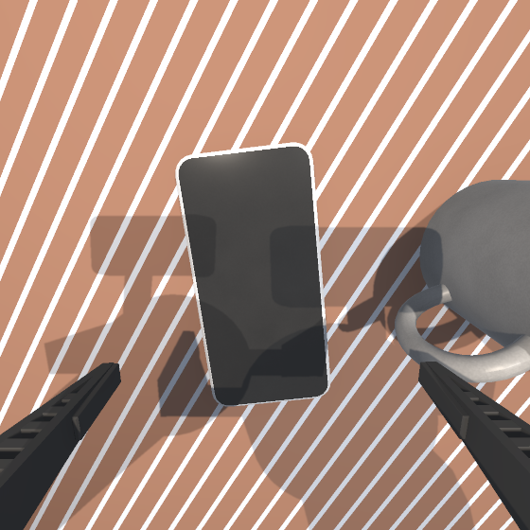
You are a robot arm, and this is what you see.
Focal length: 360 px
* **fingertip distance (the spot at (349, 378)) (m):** 0.122
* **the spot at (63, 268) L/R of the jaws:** left
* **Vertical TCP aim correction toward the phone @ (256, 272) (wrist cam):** up
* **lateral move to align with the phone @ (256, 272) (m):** left 0.007
